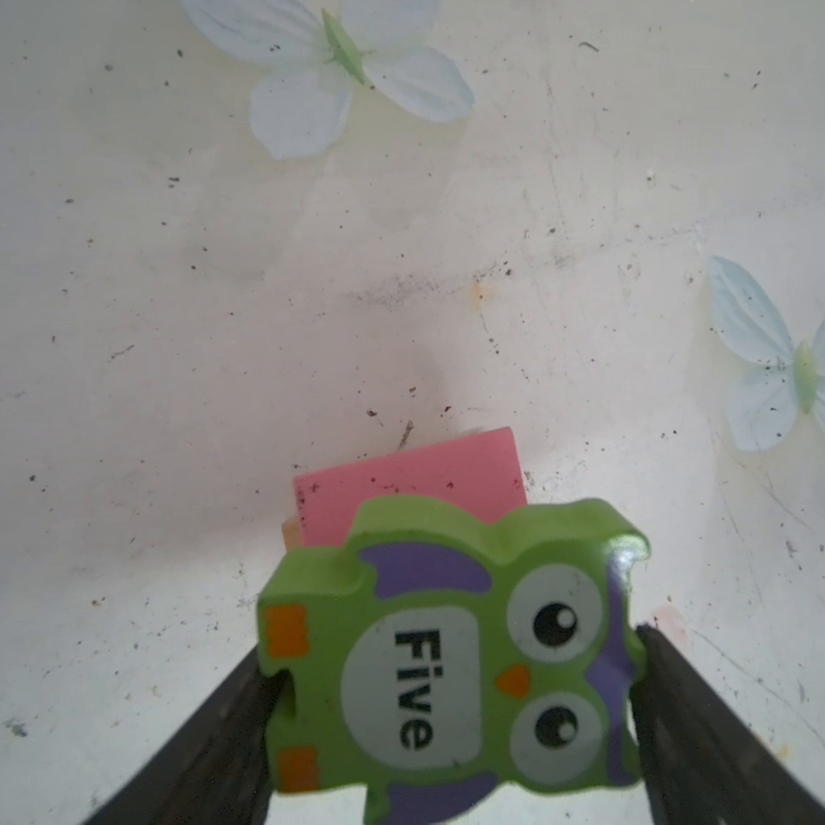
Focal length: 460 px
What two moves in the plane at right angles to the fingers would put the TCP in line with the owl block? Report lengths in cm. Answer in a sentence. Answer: The alignment correction needed for the owl block in the gripper's frame is 0.2 centimetres to the left and 1.7 centimetres up.
